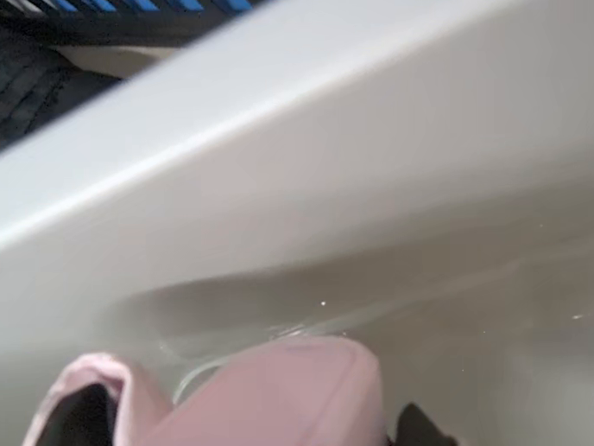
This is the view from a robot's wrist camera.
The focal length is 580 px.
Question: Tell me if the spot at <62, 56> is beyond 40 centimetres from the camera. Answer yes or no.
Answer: no

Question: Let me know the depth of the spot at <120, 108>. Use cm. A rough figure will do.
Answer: around 8 centimetres

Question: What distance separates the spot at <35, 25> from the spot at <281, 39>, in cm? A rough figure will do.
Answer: around 25 centimetres

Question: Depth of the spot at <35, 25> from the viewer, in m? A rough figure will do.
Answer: around 0.28 metres

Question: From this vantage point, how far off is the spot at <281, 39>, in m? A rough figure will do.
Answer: around 0.07 metres

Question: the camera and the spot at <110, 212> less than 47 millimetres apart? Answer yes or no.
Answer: no

